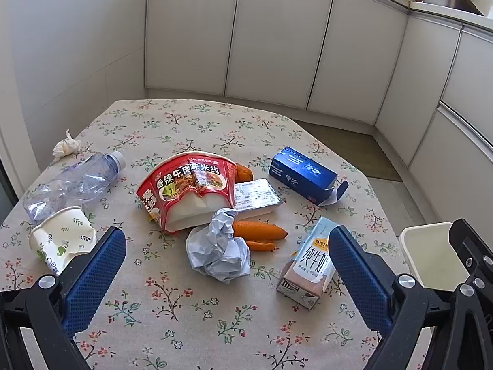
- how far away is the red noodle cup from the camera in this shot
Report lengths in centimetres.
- 29 cm
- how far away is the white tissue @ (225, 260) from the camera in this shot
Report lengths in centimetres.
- 23 cm
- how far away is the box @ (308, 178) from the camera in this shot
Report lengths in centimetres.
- 37 cm
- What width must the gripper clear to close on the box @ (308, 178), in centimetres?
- 6 cm
